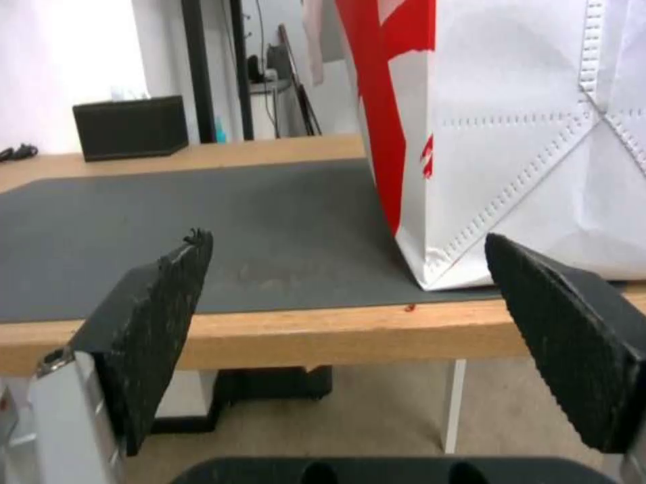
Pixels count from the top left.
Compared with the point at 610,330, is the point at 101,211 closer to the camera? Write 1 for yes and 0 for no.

0

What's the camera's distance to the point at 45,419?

The distance between the lens and the point at 45,419 is 6.1 cm.

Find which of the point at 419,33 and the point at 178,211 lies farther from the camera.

Depth comparison of the point at 419,33 and the point at 178,211: the farther is the point at 178,211.

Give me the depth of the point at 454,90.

The camera is separated from the point at 454,90 by 23.2 cm.

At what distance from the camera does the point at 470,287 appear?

Along the camera's viewing axis, the point at 470,287 is 26.9 cm out.

